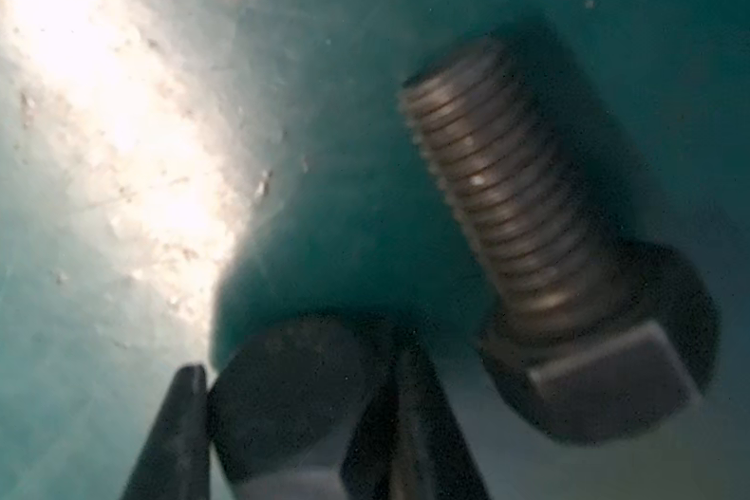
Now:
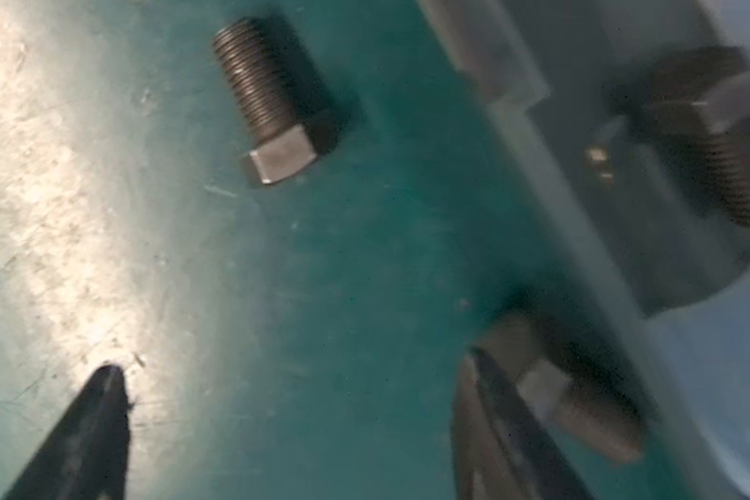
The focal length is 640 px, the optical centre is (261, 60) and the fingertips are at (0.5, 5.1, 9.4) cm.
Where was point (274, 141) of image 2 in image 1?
[588, 344]
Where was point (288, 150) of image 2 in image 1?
[626, 373]
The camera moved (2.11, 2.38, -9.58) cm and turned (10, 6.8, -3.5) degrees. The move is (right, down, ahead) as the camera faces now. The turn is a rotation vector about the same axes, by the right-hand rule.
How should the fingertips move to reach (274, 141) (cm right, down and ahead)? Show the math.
In image 1: (588, 344)
Lens distortion: small
With the camera's turn undone = (588, 344) rotated by (-10, -6.8, 3.5) degrees = (503, 489)
Disparity in y = 489 - 141 = 348 px
Pixels from centre = 489 - 60 = 429 px
Depth = (focal length * move down - pixels from centre * move ahead) / disparity = (640 * 2.38 - 429 * (-9.58)) / 348 = (1523.2 - (-4109.82)) / 348 = 5633.02 / 348 = 16.2 cm
Right of the camera ~ 0.3 cm
Down from the camera ~ 1.9 cm
From the fingertips = (right, down, depth) - fingertips = (0.3, 1.9, 16.2) - (0.5, 5.1, 9.4) = (-0.2, -3.2, 6.8) cm
Between the fingers? no
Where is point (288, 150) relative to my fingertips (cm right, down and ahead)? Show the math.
In image 1: (626, 373)
Lens distortion: small
With the camera's turn undone = (626, 373) rotated by (-10, -6.8, 3.5) degrees = (541, 523)
Disparity in y = 523 - 150 = 373 px
Pixels from centre = 523 - 60 = 463 px
Depth = (focal length * move down - pixels from centre * move ahead) / disparity = (640 * 2.38 - 463 * (-9.58)) / 373 = (1523.2 - (-4435.54)) / 373 = 5958.74 / 373 = 16.0 cm
Right of the camera ~ 0.7 cm
Down from the camera ~ 2.1 cm
From the fingertips = (right, down, depth) - fingertips = (0.7, 2.1, 16.0) - (0.5, 5.1, 9.4) = (0.2, -3.0, 6.6) cm
Between the fingers? no
